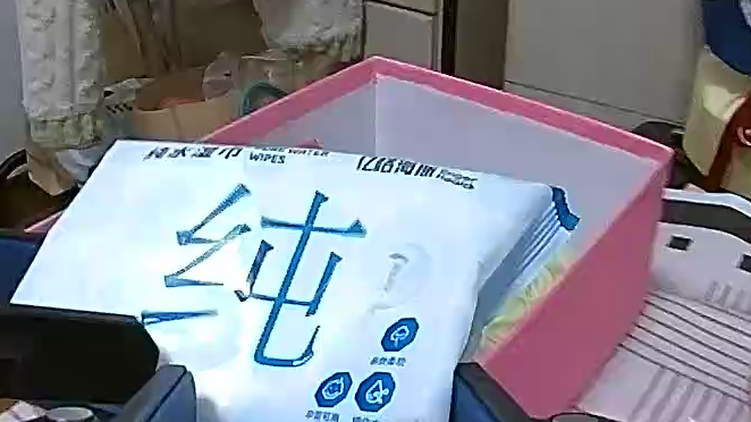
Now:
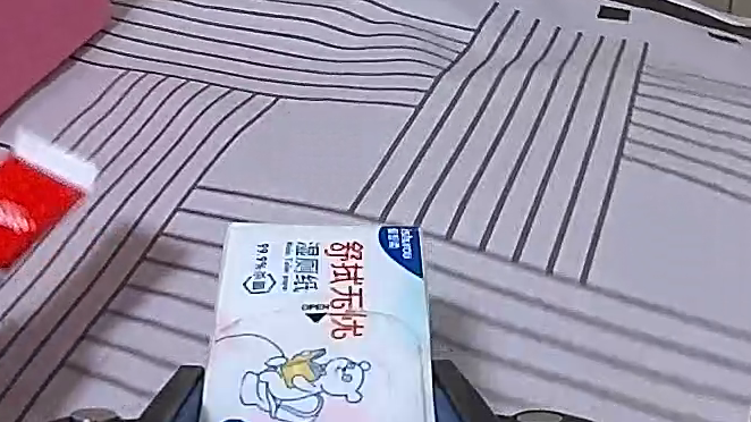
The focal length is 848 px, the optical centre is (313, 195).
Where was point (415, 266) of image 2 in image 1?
out of view
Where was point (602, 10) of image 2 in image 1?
out of view
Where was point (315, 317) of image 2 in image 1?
out of view
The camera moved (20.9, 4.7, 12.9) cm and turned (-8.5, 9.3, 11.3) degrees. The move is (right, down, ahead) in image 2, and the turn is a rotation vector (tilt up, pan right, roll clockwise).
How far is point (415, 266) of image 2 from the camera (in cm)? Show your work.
Same point in image 1: out of view, so can't triangulate
Depth by eye: about 15.8 cm
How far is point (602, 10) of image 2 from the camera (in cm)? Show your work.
Same point in image 1: out of view, so can't triangulate
Depth by eye: about 38.0 cm
